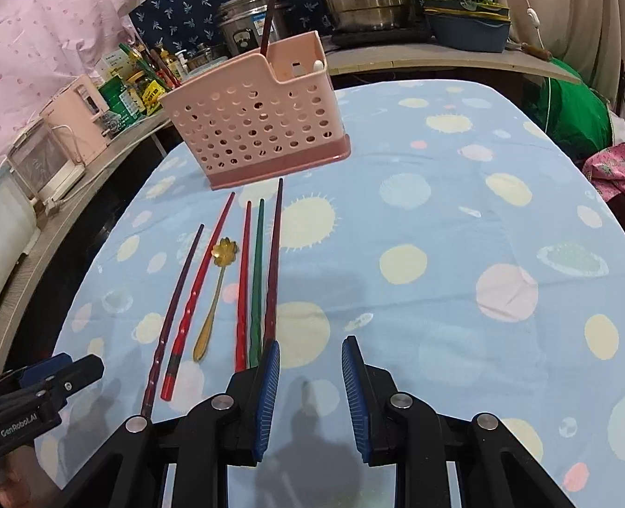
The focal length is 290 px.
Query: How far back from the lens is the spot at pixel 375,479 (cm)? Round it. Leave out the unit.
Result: 12
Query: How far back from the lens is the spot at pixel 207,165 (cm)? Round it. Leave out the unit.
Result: 33
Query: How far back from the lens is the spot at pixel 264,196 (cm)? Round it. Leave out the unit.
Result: 31
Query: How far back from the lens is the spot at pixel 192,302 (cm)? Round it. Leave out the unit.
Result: 23
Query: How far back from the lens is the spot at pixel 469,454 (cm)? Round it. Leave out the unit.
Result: 6
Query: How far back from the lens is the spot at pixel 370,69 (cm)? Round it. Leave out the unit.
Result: 50
